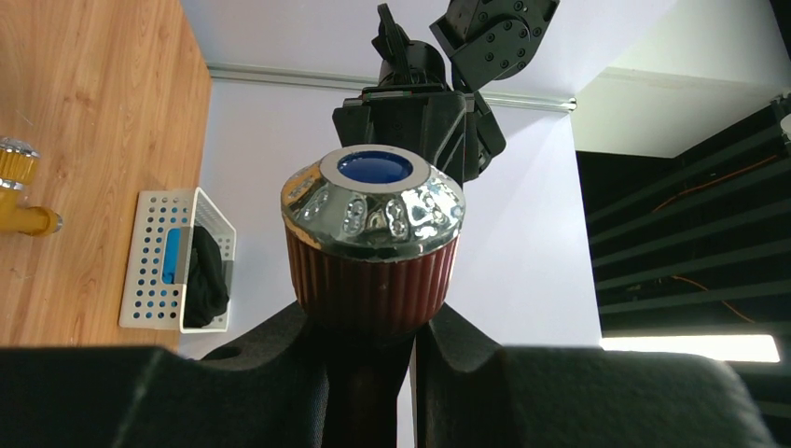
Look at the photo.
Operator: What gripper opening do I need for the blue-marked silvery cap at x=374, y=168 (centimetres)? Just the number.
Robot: 3.8
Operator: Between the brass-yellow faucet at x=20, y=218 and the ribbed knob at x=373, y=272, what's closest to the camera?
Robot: ribbed knob
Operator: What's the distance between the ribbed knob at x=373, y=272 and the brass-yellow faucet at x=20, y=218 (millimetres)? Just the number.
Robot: 391
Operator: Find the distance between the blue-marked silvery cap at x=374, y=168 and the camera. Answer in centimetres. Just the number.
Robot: 9.0
